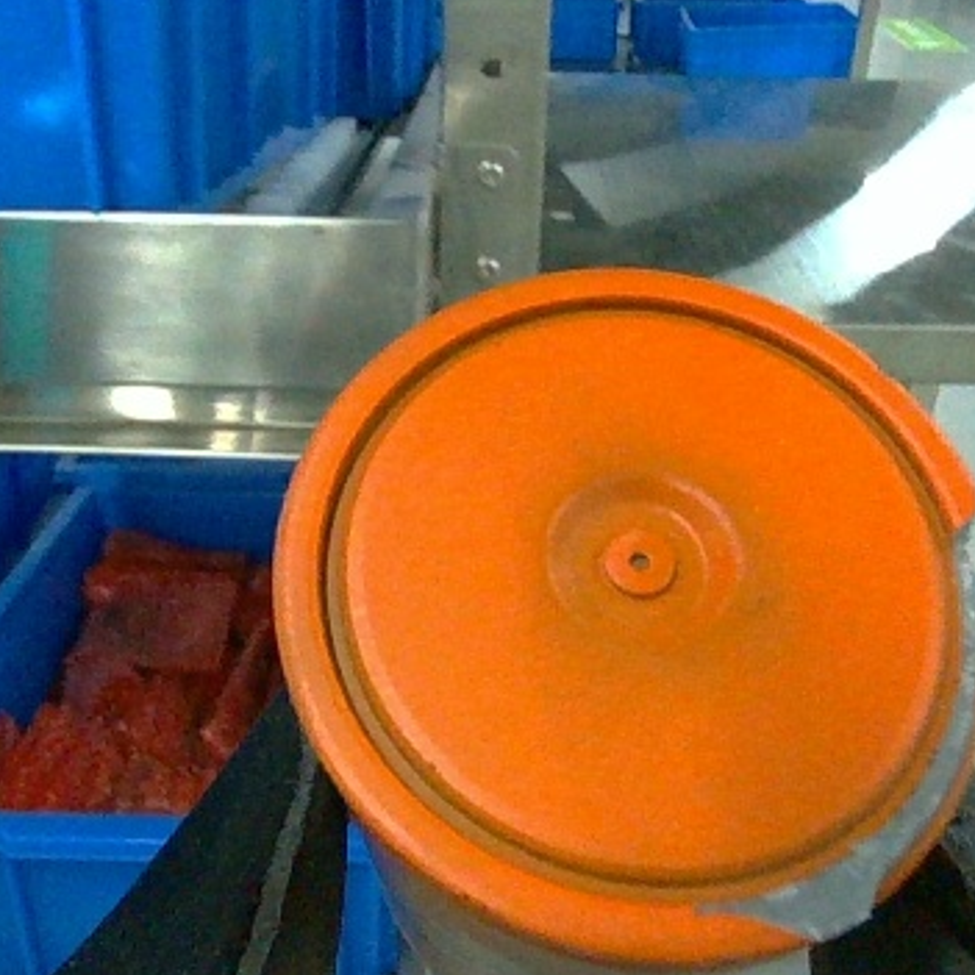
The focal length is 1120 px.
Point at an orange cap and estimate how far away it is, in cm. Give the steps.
Location: (620, 612)
Edges: (317, 439), (926, 767)
Apparent size = √((926 − 317)² + (767 − 439)²) = 692 px
Physical size ≈ 4.0 cm
Depth = focal length × physical size ÷ apparent size = 1120 × 4.0 ÷ 692 = 6.5 cm
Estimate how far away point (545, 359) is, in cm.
6.8
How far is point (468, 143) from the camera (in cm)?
52.0
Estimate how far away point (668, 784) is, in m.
0.062
